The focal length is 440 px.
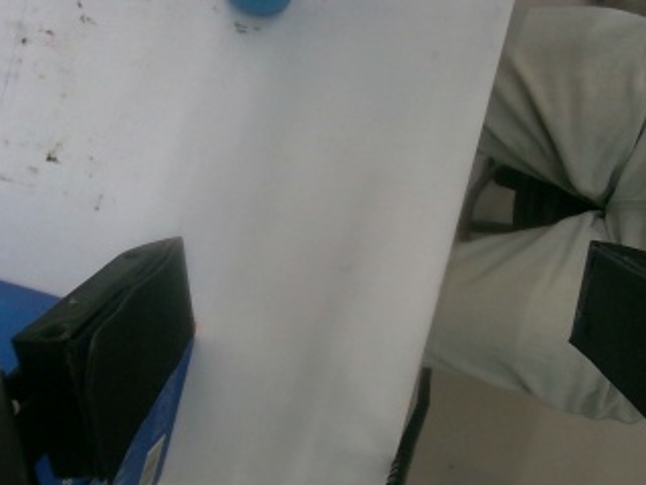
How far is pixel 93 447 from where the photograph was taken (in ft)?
0.223

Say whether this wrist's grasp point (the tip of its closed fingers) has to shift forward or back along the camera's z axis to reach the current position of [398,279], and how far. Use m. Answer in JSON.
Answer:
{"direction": "forward", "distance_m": 0.161}

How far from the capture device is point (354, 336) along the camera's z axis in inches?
10.85

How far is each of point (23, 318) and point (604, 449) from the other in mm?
1120

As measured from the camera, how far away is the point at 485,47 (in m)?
0.273

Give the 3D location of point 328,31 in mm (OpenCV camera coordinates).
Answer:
(3, -133, 276)

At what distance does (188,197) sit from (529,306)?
31.3 cm

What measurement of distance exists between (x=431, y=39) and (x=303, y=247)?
0.505 ft

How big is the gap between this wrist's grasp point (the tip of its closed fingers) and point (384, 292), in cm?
16.5

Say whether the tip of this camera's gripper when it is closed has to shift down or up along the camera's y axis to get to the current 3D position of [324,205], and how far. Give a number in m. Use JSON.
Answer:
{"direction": "up", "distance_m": 0.031}

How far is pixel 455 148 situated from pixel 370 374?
15.2 cm

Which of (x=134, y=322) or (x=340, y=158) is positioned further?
(x=340, y=158)

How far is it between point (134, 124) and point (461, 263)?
315mm

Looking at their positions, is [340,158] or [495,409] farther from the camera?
[495,409]

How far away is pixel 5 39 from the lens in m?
0.283

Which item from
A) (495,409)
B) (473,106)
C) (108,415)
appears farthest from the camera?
(495,409)

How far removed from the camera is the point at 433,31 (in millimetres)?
274

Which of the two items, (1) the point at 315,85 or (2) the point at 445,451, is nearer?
(1) the point at 315,85

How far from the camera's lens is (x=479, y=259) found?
0.435m

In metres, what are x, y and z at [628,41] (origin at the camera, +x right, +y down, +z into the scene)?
(0.277, -0.182, 0.383)

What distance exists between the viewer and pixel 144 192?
0.918 feet

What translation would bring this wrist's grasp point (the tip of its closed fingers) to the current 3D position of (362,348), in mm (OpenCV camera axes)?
(11, 59, 162)

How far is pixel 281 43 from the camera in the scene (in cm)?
27.7

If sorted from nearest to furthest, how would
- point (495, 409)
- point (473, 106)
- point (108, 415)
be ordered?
point (108, 415) → point (473, 106) → point (495, 409)

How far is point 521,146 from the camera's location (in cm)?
45.0

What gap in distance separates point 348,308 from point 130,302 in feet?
0.680

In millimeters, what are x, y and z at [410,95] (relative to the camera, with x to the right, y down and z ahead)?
(56, -92, 274)
